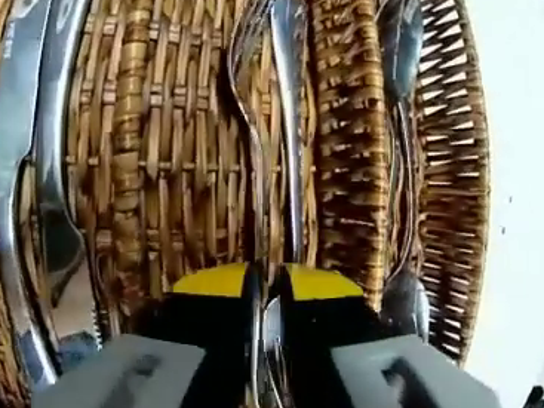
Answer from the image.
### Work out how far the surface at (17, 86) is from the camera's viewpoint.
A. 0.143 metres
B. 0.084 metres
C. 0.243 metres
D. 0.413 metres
B

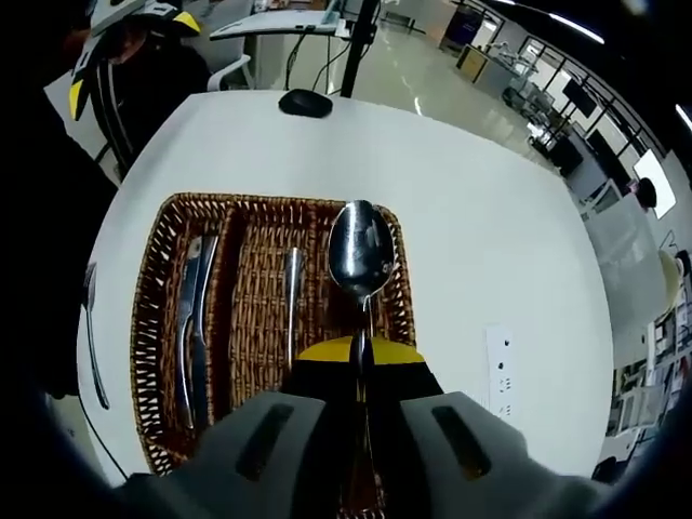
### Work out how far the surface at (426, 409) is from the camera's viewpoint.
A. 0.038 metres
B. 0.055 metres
B

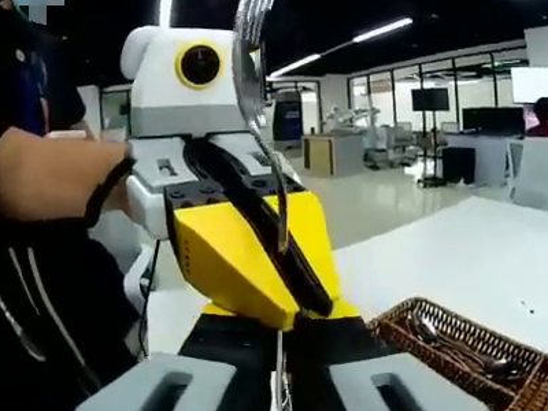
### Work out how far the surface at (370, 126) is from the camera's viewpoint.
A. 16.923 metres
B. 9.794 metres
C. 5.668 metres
C

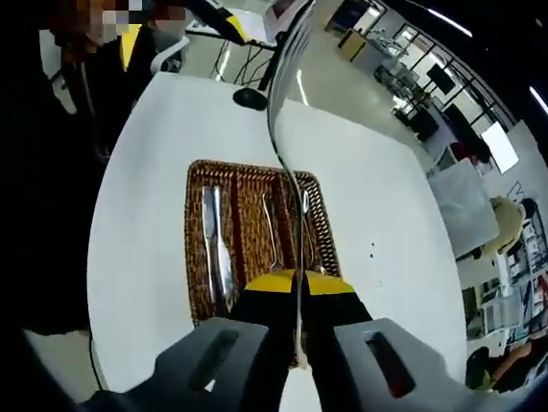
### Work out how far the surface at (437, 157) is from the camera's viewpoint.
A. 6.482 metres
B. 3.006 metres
B

